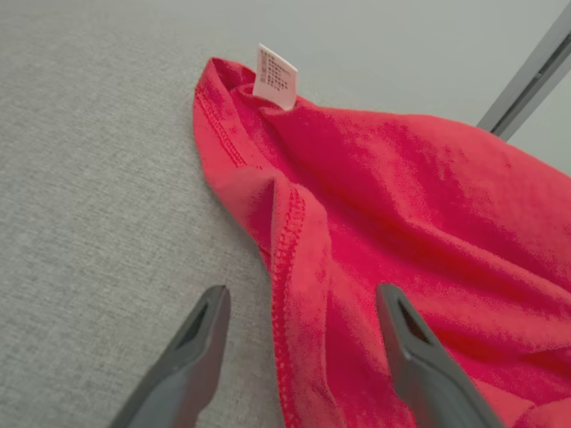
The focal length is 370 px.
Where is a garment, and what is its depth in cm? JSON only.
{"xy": [471, 209], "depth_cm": 16.7}
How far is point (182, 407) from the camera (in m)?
0.071
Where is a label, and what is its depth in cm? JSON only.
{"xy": [275, 77], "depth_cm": 19.5}
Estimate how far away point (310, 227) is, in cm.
13.9
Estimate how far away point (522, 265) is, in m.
0.167
